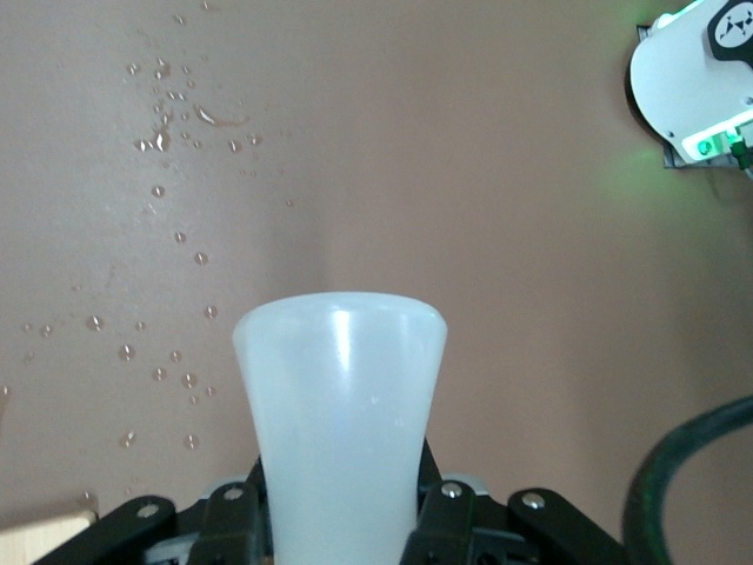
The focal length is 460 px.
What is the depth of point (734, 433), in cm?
51.7
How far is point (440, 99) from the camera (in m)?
0.459
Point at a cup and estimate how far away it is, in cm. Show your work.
Pixel: (341, 365)
Edges: (255, 428), (425, 428)
Apparent size = 425 − 255 = 170 px
Real size ≈ 4.7 cm
Distance from the camera = focal length × real size / apparent size = 460 × 4.7 / 170 = 12.7 cm
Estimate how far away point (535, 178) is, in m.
0.483
